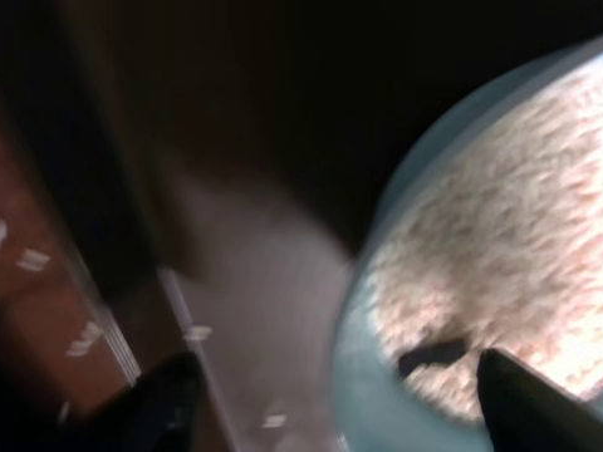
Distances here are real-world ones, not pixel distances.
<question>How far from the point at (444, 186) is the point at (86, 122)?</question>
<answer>84 mm</answer>
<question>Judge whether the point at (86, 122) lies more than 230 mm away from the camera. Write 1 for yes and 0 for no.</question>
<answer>0</answer>
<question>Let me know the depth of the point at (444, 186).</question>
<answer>94 mm</answer>
